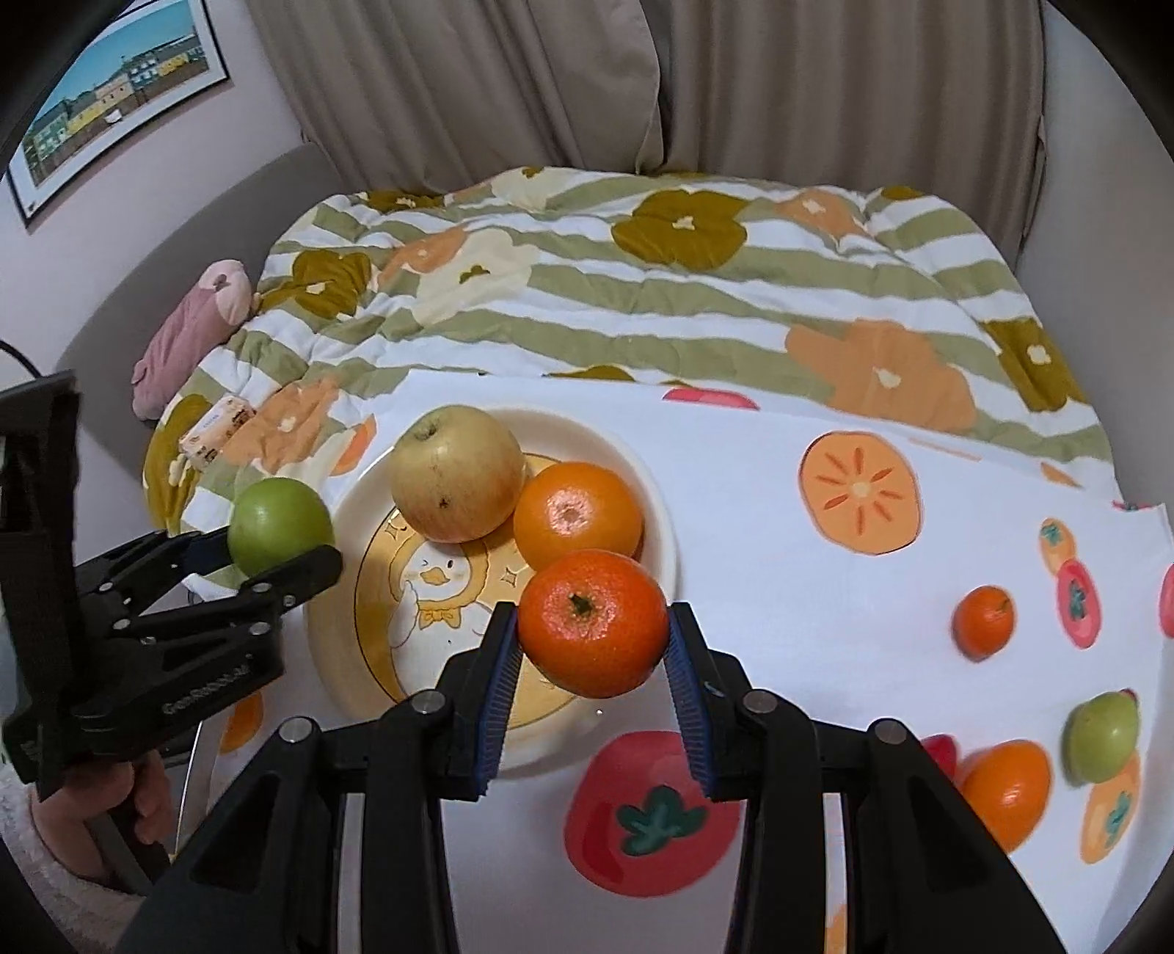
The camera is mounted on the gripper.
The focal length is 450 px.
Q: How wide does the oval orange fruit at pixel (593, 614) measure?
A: 3.6 cm.
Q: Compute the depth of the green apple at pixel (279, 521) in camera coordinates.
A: 15.9 cm.
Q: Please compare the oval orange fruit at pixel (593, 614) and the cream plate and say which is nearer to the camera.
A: The oval orange fruit.
